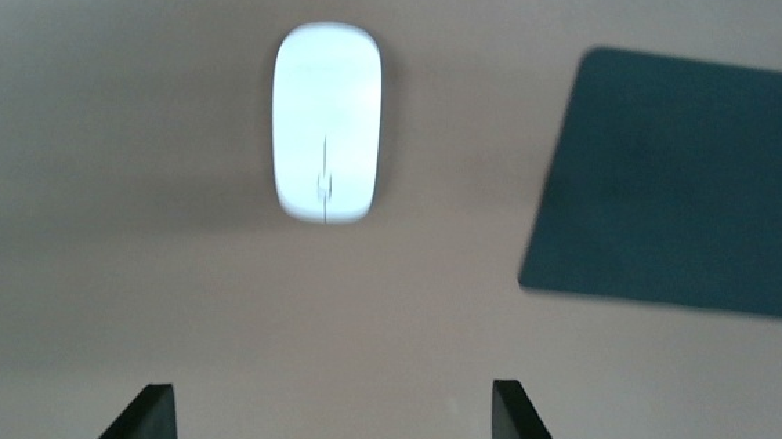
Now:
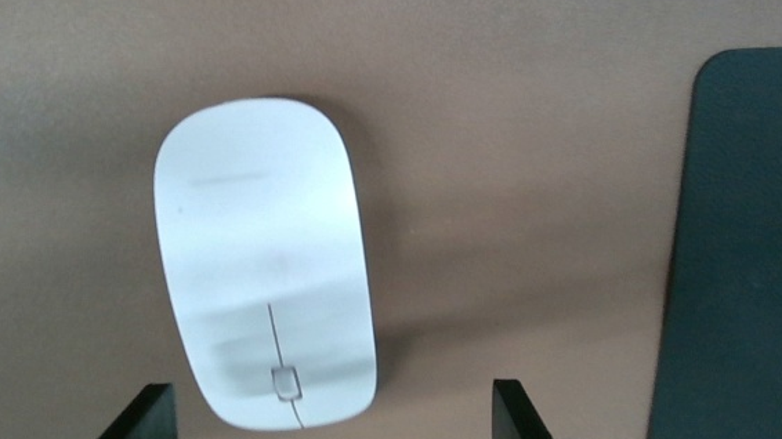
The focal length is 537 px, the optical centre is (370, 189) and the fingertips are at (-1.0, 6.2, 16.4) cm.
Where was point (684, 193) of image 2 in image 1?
[564, 129]
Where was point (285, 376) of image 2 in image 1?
[324, 182]
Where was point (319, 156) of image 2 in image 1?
[366, 67]
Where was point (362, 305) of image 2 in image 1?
[374, 152]
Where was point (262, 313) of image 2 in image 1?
[320, 142]
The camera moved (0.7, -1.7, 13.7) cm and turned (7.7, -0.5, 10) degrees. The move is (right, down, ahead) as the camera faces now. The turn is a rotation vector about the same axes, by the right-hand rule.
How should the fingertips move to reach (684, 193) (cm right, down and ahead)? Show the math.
Match in image 1: (564, 129)
Lens distortion: small
Corrected for the turn = (564, 129) rotated by (-7.7, 0.5, -10) degrees = (560, 168)
Shift in x = 560 - 684 = -124 px
Pixels from centre = 560 - 370 = 190 px
Depth = (focal length × move right - pixels from centre × move ahead) / shift = (537 × 0.7 - 190 × 13.7) / (-124) = (375.9 - 2603) / (-124) = -2227.1 / (-124) = 18.0 cm
Right of the camera = (x - centre x) × depth / focal length = (684 - 370) × 18.0 / 537 = 10.5 cm
Down from the camera = (y - centre y) × depth / focal length = (193 - 189) × 18.0 / 537 = 0.1 cm
Offset = (right, down, depth) - fingertips = (10.5, 0.1, 18.0) - (-1.0, 6.2, 16.4) = (11.5, -6.1, 1.6) cm
If I closed now, would that point be between the fingertips? no
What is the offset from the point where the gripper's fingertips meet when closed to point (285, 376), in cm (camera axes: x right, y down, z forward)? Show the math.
Match in image 1: (324, 182)
Lens distortion: small
Corrected for the turn = (324, 182) rotated by (-7.7, 0.5, -10) degrees = (334, 262)
Shift in y = 262 - 376 = -114 px
Pixels from centre = 262 - 189 = 73 px
Depth = (focal length × move down - pixels from centre × move ahead) / shift = (537 × (-1.7) - 73 × 13.7) / (-114) = (-912.9 - 1000.1) / (-114) = -1913 / (-114) = 16.8 cm
Right of the camera = (x - centre x) × depth / focal length = (285 - 370) × 16.8 / 537 = -2.7 cm
Down from the camera = (y - centre y) × depth / focal length = (376 - 189) × 16.8 / 537 = 5.9 cm
Offset = (right, down, depth) - fingertips = (-2.7, 5.9, 16.8) - (-1.0, 6.2, 16.4) = (-1.7, -0.3, 0.4) cm
If I closed now, would that point be between the fingertips? yes
